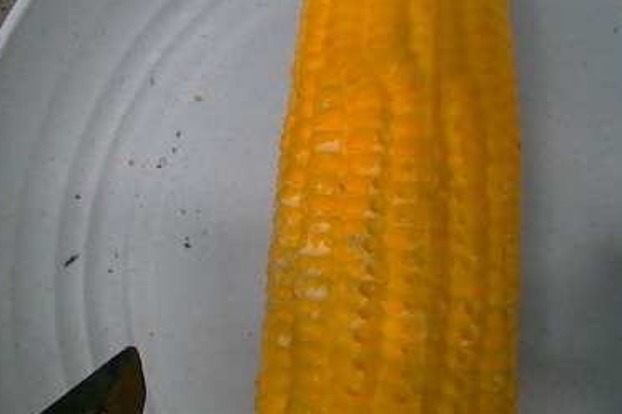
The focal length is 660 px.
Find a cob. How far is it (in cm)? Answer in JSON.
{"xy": [386, 391], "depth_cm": 10.9}
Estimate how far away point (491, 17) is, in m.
0.123
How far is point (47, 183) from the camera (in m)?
0.151
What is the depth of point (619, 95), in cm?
14.9
